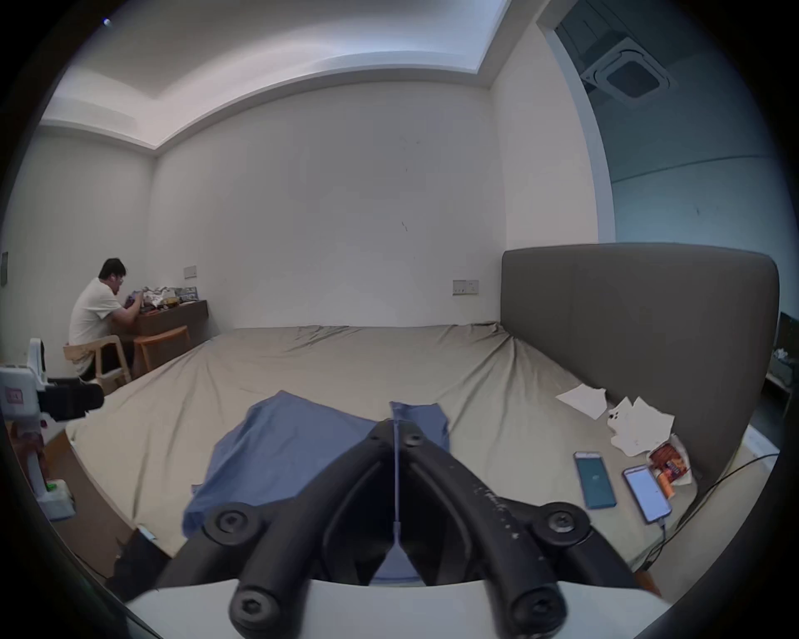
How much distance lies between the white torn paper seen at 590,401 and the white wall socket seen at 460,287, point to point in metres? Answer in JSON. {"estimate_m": 1.08}
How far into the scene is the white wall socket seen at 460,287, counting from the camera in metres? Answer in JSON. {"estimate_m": 1.51}
